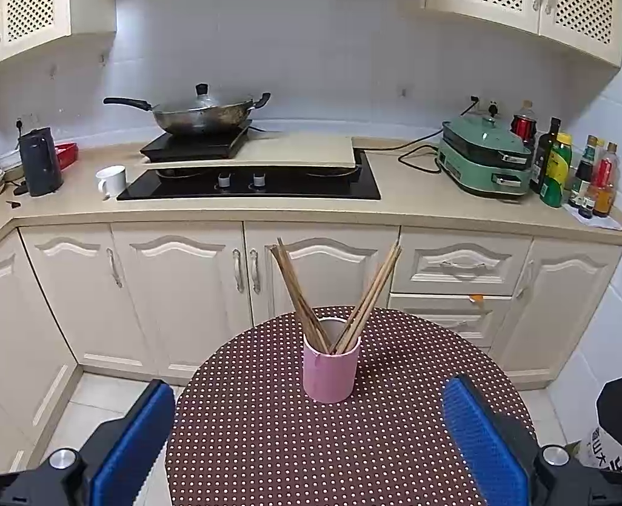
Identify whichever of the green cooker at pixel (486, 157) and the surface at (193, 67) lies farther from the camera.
I'd go with the surface at (193, 67).
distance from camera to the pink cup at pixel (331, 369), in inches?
Somewhere near 19.1 in.
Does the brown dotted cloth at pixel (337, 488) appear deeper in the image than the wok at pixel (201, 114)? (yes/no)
no
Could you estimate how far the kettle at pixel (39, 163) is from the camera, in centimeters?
Maybe 99.1 cm.
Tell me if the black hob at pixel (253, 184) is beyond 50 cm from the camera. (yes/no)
yes
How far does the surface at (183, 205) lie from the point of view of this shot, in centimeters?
92.1 cm or so.
